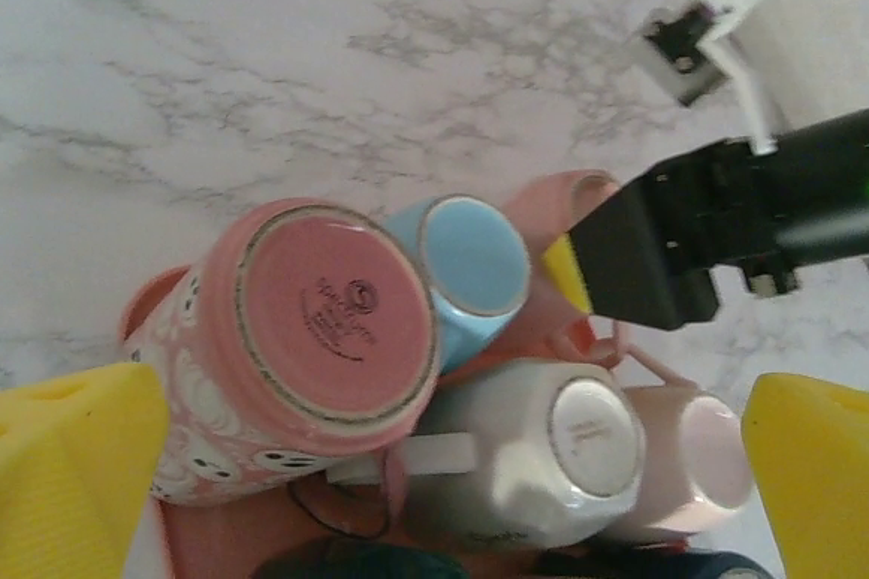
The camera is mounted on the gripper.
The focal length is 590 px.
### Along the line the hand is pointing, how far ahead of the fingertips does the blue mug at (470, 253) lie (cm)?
Around 14 cm forward.

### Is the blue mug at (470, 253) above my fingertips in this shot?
Yep.

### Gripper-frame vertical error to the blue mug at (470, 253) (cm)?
You'd move 6 cm down.

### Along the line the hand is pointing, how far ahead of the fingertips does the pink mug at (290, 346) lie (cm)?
Around 6 cm forward.

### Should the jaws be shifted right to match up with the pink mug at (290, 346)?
Nope

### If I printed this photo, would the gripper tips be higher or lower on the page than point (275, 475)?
In the photo, the gripper tips appear higher than point (275, 475).

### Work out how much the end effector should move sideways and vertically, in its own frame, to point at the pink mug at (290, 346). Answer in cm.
You'd move 5 cm left and 4 cm down.

